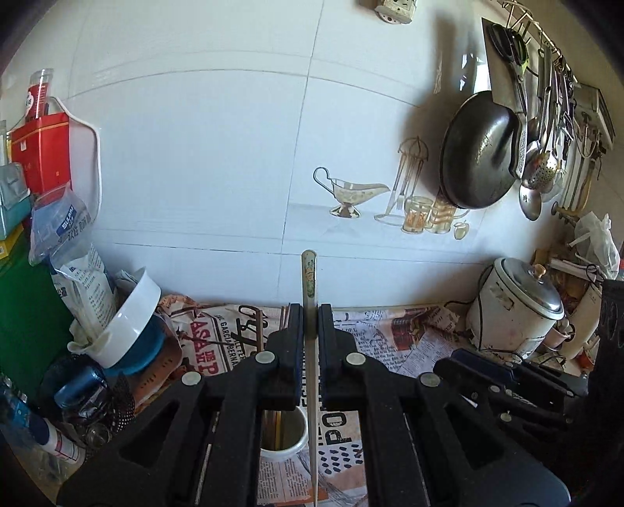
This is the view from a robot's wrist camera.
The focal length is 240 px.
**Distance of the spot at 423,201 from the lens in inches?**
16.1

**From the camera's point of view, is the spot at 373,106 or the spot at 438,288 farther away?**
spot at 438,288

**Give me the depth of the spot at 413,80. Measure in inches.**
11.3

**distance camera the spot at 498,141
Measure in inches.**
10.8

